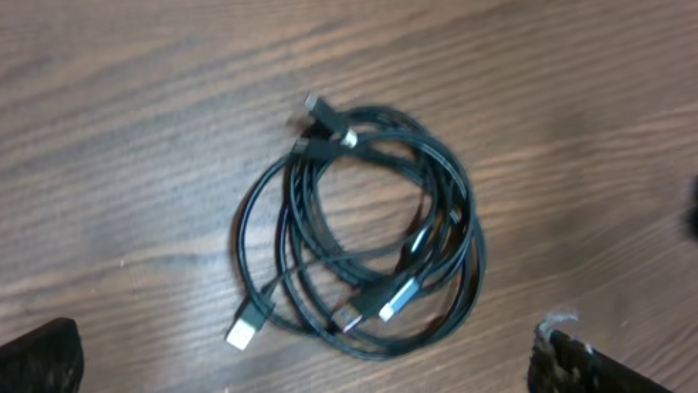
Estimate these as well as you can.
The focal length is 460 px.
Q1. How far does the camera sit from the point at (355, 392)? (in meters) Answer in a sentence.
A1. The camera is separated from the point at (355, 392) by 0.27m.

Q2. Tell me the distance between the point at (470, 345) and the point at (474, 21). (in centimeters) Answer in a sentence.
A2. The vector from the point at (470, 345) to the point at (474, 21) has a length of 24cm.

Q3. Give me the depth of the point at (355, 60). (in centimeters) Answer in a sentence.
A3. The distance from the camera to the point at (355, 60) is 31cm.

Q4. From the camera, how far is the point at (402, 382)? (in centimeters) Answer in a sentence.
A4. The point at (402, 382) sits 28cm from the camera.

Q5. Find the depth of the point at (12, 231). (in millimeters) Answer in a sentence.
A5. The point at (12, 231) sits 218mm from the camera.

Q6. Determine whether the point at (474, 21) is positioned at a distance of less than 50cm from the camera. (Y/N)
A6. Y

